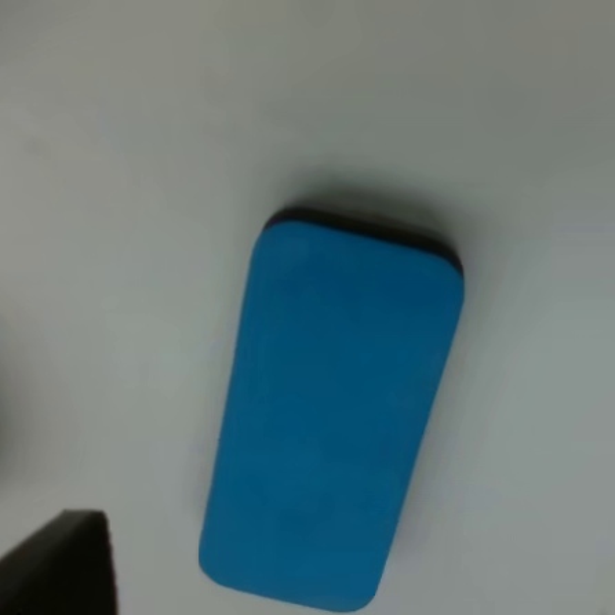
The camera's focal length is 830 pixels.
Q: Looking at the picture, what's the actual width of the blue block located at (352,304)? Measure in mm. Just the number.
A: 53
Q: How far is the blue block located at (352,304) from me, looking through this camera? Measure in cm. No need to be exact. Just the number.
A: 21
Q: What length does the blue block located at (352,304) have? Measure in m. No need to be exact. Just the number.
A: 0.11
